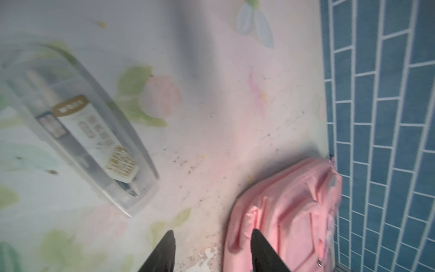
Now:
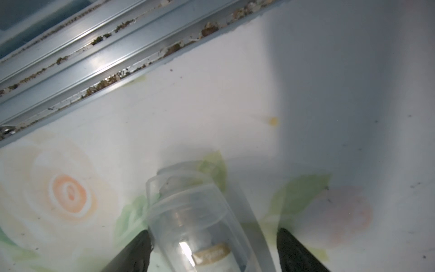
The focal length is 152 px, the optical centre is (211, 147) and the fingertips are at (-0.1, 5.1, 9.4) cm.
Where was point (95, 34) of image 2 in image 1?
out of view
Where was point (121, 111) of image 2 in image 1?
out of view
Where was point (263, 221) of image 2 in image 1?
[117, 100]
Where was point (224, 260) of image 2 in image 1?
[85, 109]
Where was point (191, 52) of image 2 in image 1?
out of view
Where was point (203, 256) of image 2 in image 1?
[64, 107]
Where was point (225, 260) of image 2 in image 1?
[85, 109]
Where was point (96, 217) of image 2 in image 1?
out of view
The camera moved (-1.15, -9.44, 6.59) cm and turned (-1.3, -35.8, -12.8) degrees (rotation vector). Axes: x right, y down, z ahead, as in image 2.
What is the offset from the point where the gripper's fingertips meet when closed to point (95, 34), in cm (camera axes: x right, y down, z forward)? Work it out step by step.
In image 1: out of view, so can't triangulate
Depth: about 8.8 cm
Right of the camera: about -6.6 cm
Down from the camera: about -6.1 cm
Offset = (right, down, depth) - fingertips = (-6.6, -6.1, 8.8) - (-0.1, 5.1, 9.4) = (-6.5, -11.2, -0.6) cm
If I closed now, would that point be between the fingertips? no
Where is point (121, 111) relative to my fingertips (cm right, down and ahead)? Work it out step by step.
In image 1: out of view, so can't triangulate
Depth: about 8.4 cm
Right of the camera = (x - centre x) * depth / focal length = (121 - 211) * 8.4 / 152 = -5.0 cm
Down from the camera = (y - centre y) * depth / focal length = (111 - 147) * 8.4 / 152 = -2.0 cm
Offset = (right, down, depth) - fingertips = (-5.0, -2.0, 8.4) - (-0.1, 5.1, 9.4) = (-4.9, -7.1, -1.0) cm
If I closed now, would that point be between the fingertips? no
